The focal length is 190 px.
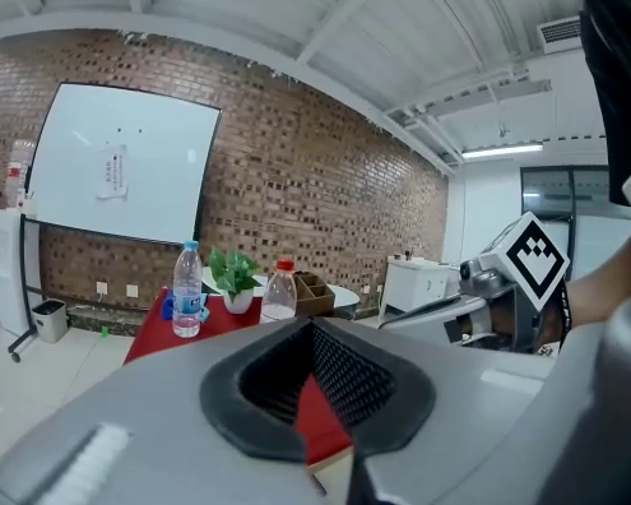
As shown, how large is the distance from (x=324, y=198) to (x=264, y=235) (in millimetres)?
708

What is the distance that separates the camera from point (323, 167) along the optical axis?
5.900ft

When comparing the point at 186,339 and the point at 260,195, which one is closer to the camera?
the point at 186,339

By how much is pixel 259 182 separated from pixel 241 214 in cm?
31.1

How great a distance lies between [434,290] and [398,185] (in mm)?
1555

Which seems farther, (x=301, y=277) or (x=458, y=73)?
(x=458, y=73)

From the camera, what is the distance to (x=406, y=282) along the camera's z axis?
2330 millimetres

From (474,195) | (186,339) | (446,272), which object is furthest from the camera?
(474,195)

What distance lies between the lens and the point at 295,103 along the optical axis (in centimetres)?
151.6

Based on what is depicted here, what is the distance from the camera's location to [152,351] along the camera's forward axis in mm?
303

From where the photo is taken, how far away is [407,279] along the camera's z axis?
7.595 feet

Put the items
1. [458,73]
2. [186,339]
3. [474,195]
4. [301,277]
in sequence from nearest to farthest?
[186,339] → [301,277] → [458,73] → [474,195]

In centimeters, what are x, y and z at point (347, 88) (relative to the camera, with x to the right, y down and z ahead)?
(39.1, -189.0, 174.9)

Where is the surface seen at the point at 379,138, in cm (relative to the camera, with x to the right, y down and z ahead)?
(83.7, -144.8, 214.5)

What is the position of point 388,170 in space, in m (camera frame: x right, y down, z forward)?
(0.971, -1.066, 2.305)

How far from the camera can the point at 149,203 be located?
885 millimetres

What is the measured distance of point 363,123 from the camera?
198.6 cm

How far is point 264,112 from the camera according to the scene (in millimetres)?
1395

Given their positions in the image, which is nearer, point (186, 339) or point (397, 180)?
point (186, 339)

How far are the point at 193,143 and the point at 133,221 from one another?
0.596 meters

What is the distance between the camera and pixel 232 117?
4.173 feet

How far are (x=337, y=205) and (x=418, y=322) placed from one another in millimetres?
1893

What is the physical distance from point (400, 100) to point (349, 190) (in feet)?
5.035
